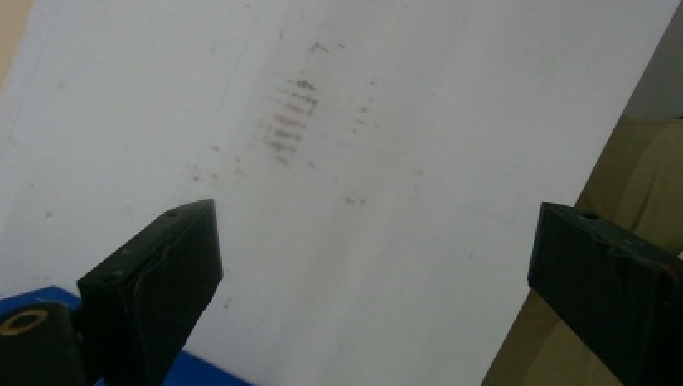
Query: how much further back is the spot at 27,224 compared to the spot at 508,37
Options: 0.025 metres | 0.047 metres | 0.014 metres
Result: 0.047 metres
Query: Range to the spot at 514,38?
Options: 0.166 metres | 0.285 metres
Result: 0.285 metres
Query: What depth would a depth sensor at the camera report for the spot at 418,88?
Options: 0.293 metres | 0.161 metres | 0.531 metres
Result: 0.293 metres
Query: Distance of the spot at 294,360 from the lens?
Options: 0.677 metres | 0.310 metres | 1.479 metres | 3.229 metres
Result: 0.310 metres
Query: Compute the depth of the spot at 352,125 in camera coordinates.
Options: 0.638 metres | 0.298 metres
Result: 0.298 metres
Query: Calculate the distance from the spot at 352,125 to the spot at 418,88.
Options: 0.027 metres | 0.041 metres | 0.061 metres | 0.091 metres
Result: 0.061 metres
Query: What is the depth value of the spot at 219,342?
Options: 0.515 metres | 0.317 metres
Result: 0.317 metres
